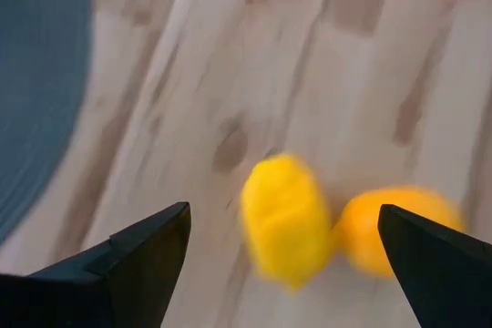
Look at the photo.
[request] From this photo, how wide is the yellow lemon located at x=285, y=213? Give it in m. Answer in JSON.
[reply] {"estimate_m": 0.042}
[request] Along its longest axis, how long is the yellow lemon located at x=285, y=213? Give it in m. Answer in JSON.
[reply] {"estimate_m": 0.064}
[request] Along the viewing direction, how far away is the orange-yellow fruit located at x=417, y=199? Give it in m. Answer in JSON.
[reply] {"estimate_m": 0.149}
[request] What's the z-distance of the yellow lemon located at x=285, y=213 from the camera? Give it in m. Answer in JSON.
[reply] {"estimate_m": 0.140}
